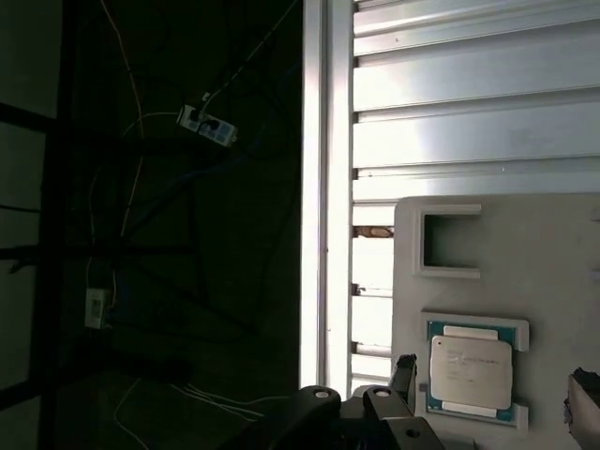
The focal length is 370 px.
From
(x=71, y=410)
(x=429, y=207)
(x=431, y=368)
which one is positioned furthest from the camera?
(x=71, y=410)

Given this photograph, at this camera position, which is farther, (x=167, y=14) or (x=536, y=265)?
(x=167, y=14)

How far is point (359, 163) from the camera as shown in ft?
0.79

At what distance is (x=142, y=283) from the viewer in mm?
1285

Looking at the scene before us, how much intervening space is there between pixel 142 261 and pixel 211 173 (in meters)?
0.40

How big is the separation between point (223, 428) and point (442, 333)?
111.4 centimetres

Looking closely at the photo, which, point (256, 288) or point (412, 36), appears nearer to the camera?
point (412, 36)

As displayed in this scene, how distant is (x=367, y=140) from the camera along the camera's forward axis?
24.1cm

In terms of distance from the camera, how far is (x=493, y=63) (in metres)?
0.21

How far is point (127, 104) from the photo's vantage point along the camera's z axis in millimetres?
1341

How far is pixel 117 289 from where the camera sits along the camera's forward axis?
1323 millimetres

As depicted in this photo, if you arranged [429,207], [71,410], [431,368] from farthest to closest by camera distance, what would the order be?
[71,410] > [431,368] > [429,207]

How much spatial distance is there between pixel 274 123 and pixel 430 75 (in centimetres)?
91.7

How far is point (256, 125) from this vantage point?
112.6 cm

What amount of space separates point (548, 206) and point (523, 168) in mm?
25

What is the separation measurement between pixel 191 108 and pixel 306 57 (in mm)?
1072

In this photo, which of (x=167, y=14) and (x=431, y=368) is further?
(x=167, y=14)

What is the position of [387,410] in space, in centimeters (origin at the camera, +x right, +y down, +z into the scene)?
(2.6, 5.2, 10.8)

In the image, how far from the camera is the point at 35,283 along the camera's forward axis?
3.986ft

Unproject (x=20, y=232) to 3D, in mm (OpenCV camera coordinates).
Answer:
(-872, 2, 1152)

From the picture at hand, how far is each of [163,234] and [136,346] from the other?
1.322 feet

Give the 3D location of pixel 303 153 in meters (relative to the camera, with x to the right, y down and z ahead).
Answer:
(0.003, -0.053, 0.249)

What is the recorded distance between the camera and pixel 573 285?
0.644 ft
